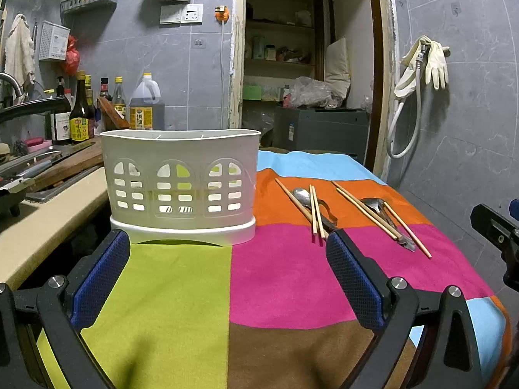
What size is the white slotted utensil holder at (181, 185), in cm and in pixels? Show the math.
Actual size ≈ 17.4 cm
Opposite edges: (107, 187), (255, 187)
Apparent size = 255 - 107 = 148 px
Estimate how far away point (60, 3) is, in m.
0.66
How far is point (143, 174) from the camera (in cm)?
24.0
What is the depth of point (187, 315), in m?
0.16
